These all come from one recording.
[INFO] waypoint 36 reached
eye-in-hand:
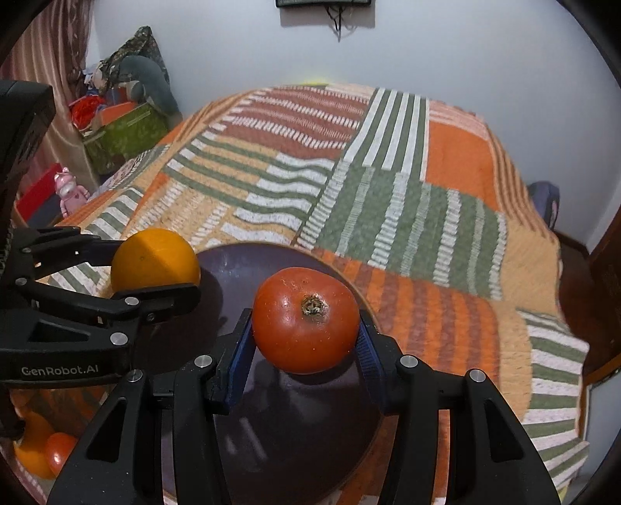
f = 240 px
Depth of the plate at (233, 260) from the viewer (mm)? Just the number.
179
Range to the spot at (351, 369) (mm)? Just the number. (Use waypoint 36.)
123
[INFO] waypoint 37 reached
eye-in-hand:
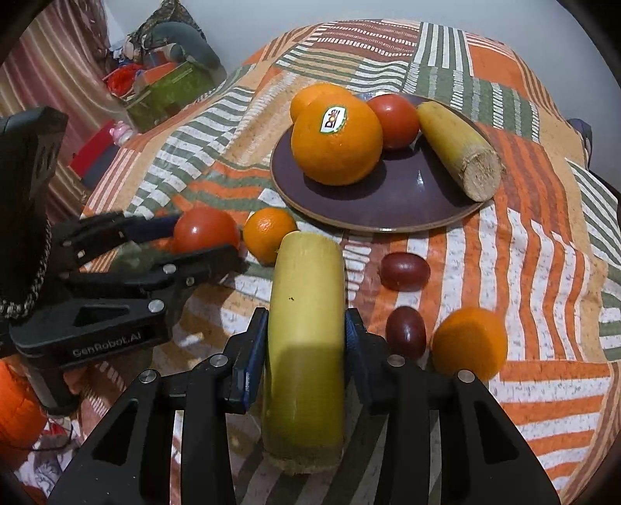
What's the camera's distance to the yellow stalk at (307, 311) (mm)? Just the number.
96
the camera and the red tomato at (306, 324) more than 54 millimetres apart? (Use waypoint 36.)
Yes.
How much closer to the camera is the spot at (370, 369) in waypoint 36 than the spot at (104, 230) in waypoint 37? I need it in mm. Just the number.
36
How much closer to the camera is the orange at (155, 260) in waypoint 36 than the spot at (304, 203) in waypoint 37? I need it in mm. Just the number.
36
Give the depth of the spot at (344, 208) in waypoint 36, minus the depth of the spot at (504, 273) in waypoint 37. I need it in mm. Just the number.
134
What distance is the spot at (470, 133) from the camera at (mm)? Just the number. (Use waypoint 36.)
295
